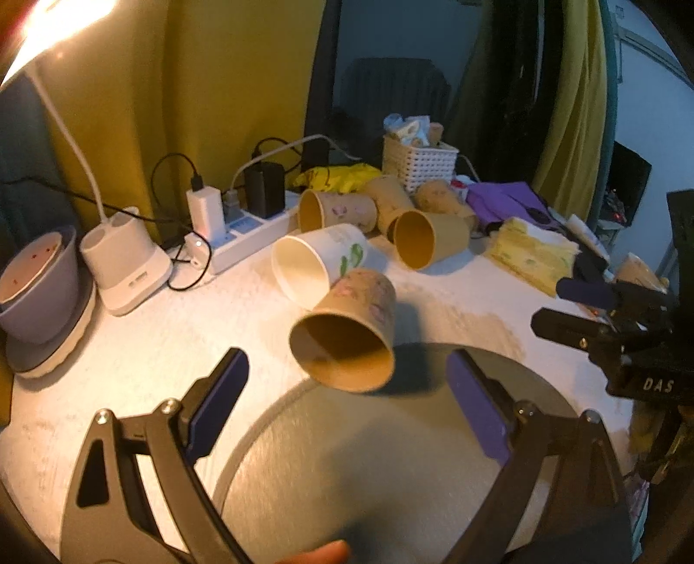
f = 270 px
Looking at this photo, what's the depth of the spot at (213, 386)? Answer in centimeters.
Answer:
Depth: 8.1 centimeters.
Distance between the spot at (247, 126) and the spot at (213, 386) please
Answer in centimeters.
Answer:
Just about 31.3 centimeters.
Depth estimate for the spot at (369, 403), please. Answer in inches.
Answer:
It's about 7.1 inches away.
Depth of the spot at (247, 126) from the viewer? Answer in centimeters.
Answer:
The depth is 27.8 centimeters.
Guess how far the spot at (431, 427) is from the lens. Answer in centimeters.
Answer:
I'd say 16.6 centimeters.
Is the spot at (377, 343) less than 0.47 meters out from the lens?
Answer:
yes
